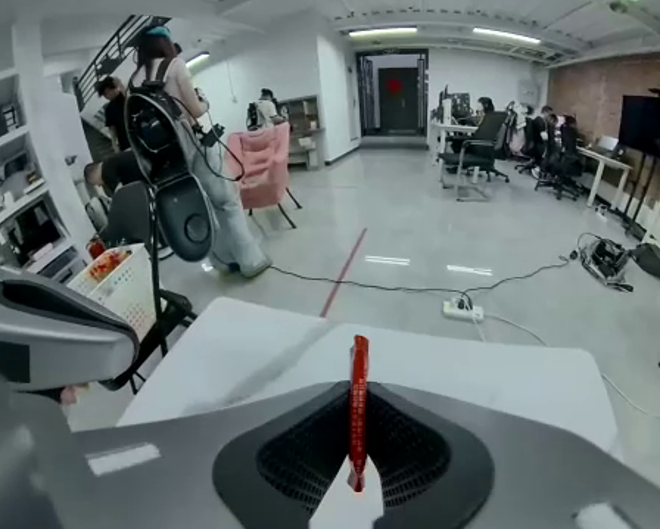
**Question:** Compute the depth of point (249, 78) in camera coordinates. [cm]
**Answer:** Around 346.0cm.

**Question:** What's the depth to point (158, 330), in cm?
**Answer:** Around 59.1cm.

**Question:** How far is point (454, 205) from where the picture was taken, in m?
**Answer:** Around 1.998m.

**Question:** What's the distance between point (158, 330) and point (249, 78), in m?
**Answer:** Around 4.770m.

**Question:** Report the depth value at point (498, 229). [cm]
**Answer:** Around 155.9cm.

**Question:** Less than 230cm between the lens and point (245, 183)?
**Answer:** Yes.

